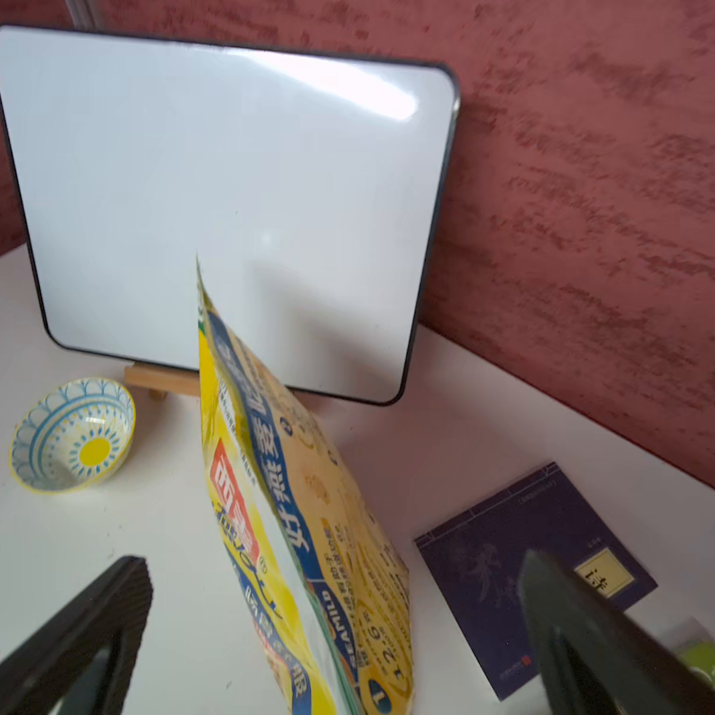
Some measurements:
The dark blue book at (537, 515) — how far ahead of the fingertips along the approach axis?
About 24.1 cm

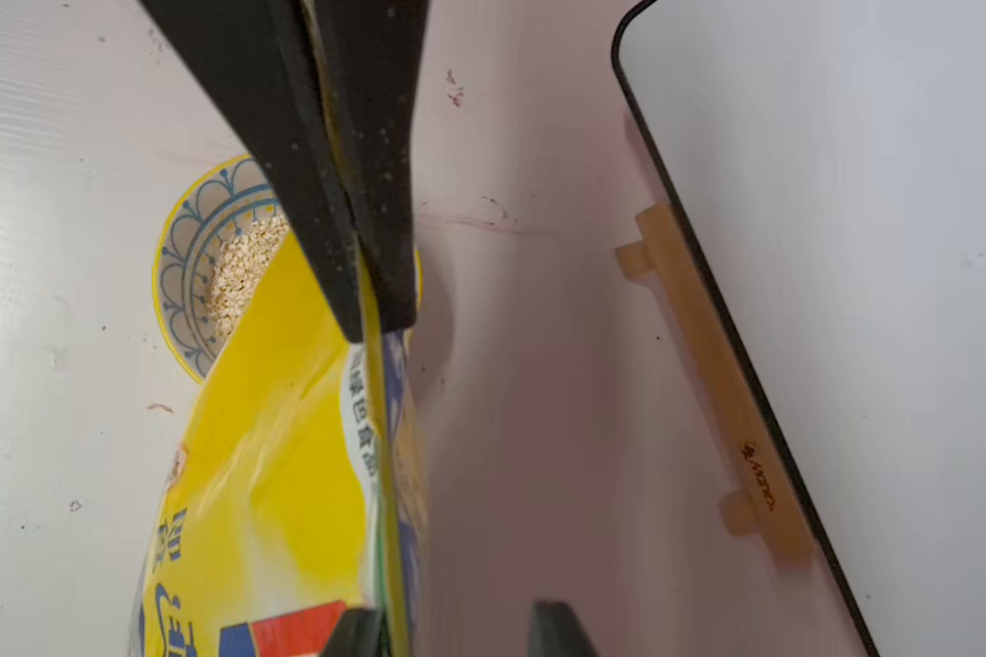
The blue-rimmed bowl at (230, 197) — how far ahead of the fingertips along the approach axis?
About 24.2 cm

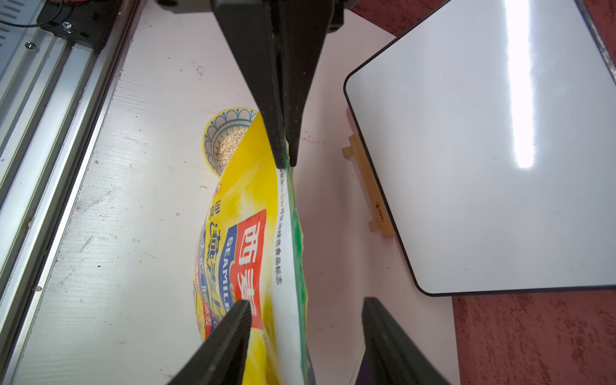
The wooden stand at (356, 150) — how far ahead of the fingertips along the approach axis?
About 34.3 cm

